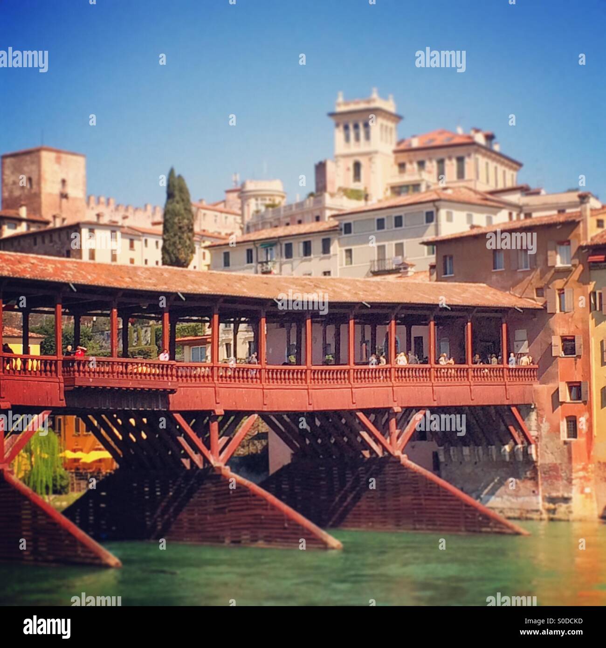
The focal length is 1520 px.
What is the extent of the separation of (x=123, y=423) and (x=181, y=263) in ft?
114

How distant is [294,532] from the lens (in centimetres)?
4156

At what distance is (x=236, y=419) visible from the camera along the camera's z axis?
45781mm

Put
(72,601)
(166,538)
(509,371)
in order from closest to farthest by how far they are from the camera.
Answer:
1. (72,601)
2. (166,538)
3. (509,371)

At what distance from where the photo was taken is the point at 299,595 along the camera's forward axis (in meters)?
36.6

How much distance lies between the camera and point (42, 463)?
194 ft

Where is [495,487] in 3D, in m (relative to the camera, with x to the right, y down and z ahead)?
(6.84, 5.82, 54.06)

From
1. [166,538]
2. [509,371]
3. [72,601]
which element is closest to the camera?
[72,601]

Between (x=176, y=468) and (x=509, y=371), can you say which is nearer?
(x=176, y=468)

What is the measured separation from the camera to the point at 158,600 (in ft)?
116

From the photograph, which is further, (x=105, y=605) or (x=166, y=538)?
(x=166, y=538)

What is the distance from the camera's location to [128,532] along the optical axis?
144 ft

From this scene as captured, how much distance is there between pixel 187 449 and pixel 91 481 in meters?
4.18

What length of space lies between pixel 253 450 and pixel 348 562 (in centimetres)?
2131

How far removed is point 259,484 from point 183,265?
24890mm

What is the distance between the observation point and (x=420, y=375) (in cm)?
4994

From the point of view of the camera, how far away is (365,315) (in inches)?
2042

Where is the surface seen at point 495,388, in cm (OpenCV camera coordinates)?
(660, 220, 5212)

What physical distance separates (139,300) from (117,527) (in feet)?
22.7

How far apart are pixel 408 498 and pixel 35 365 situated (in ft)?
42.8

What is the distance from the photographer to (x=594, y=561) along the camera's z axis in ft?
141

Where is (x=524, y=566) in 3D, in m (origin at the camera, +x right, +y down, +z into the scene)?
(6.00, 6.57, 41.22)

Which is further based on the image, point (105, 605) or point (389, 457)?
point (389, 457)
